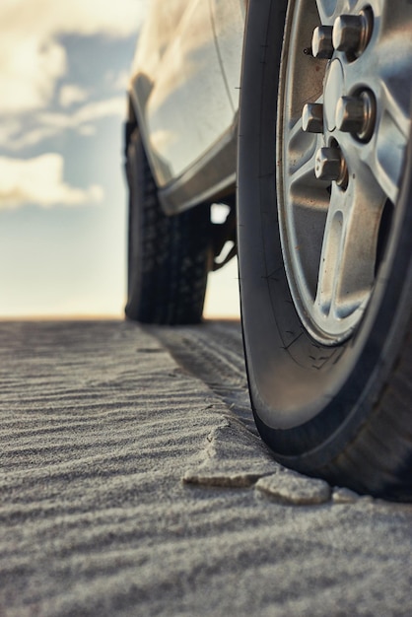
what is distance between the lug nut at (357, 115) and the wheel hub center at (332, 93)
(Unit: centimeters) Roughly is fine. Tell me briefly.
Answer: Estimated: 6 centimetres.
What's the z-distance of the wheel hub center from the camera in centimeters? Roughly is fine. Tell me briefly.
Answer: 94 centimetres, roughly.
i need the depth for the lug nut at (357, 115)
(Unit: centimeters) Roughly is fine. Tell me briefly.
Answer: That's 89 centimetres.
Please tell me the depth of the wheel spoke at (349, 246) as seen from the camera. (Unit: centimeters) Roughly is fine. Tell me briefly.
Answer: The wheel spoke at (349, 246) sits about 95 centimetres away.
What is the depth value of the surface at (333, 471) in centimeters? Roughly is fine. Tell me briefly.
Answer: Looks like 83 centimetres.
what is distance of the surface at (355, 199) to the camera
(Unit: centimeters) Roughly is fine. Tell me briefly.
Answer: Its depth is about 94 centimetres.
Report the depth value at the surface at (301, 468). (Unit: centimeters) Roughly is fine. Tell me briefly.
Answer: Close to 86 centimetres.
